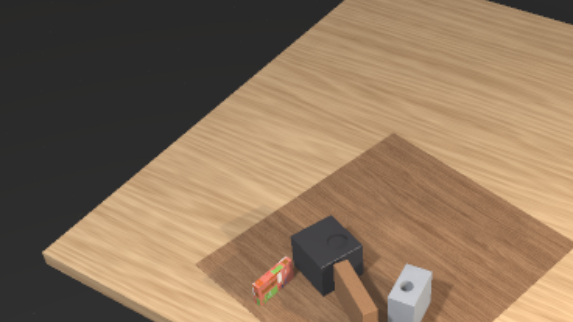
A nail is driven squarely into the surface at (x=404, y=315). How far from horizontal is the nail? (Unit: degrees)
0
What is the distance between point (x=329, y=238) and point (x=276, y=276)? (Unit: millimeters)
91
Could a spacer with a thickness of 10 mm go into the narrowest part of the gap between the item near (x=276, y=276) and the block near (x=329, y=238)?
yes
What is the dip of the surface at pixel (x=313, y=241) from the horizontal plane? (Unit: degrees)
0
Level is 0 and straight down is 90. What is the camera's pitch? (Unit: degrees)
41
